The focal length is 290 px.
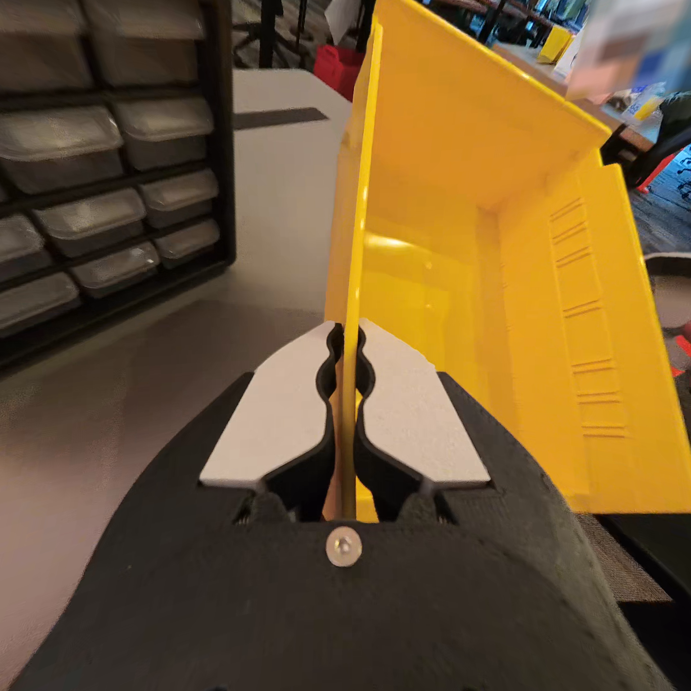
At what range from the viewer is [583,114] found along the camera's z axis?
0.224 meters

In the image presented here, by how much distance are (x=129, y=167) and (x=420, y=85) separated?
20.7cm

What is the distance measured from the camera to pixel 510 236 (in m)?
0.285

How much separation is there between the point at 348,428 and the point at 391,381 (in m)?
0.032

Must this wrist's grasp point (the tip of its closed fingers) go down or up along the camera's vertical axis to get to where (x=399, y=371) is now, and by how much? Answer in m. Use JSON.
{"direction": "down", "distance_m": 0.019}

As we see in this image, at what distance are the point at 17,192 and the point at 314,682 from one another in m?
0.246

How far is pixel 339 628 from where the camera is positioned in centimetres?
4.1

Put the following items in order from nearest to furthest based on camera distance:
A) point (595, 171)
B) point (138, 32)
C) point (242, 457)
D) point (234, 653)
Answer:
point (234, 653) → point (242, 457) → point (138, 32) → point (595, 171)

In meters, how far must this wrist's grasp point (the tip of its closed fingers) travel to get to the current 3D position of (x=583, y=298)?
0.205

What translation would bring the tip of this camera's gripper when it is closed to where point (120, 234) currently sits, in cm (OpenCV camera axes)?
(-16.6, -7.2, 7.1)

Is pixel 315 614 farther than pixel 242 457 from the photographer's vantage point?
No

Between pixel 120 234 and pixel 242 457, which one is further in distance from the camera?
pixel 120 234

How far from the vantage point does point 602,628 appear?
44mm

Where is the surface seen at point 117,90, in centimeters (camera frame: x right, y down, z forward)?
(-12.4, -13.8, 15.7)

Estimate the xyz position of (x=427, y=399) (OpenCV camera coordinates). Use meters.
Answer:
(0.024, 0.016, 0.083)

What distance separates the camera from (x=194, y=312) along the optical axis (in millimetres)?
279

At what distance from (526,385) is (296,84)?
749mm

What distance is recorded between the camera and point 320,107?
0.596 meters

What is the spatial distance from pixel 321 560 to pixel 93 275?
0.258 metres

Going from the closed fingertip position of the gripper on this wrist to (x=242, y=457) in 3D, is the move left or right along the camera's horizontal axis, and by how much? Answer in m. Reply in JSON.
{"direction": "left", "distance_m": 0.024}

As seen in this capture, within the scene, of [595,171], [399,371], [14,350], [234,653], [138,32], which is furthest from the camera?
[595,171]

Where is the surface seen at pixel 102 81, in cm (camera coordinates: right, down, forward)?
(-12.8, -13.9, 15.2)

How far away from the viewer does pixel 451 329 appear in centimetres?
24.5

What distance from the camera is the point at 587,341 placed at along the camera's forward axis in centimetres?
21.9

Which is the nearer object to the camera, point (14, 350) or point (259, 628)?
point (259, 628)

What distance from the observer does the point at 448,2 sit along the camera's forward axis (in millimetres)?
2323

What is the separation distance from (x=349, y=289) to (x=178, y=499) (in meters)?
0.089
